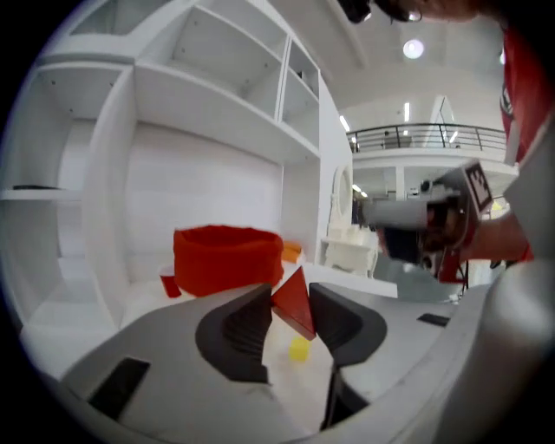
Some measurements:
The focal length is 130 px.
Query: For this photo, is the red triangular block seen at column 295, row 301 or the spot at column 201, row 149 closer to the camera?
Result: red triangular block seen at column 295, row 301
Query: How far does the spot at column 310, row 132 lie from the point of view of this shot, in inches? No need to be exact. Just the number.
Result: 22
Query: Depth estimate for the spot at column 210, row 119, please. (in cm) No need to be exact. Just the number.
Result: 27
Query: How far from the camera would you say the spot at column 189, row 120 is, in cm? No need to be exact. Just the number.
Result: 25
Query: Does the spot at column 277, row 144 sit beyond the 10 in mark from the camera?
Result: yes
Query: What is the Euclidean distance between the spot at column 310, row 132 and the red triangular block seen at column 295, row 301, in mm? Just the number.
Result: 693
